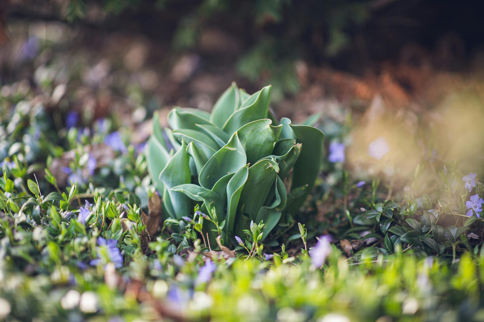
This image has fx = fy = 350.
**Question:** Width across the fallen leaf near <153, 215>, please. Answer in a sentence.
**Answer:** It's about 2.2 cm across.

**Question:** how long is the purple periwinkle flower near <321, 251>
Answer in a sentence.
**Answer:** I'd say 2.9 cm.

**Question:** Can you see whether the purple periwinkle flower near <321, 251> or the glaucous blue-green leaf near <307, 160> is farther from the camera? Answer in a sentence.
**Answer:** The farther one is the glaucous blue-green leaf.

**Question:** Give me the depth of the fallen leaf near <153, 215>. Answer in a sentence.
**Answer:** It's 40.0 cm away.

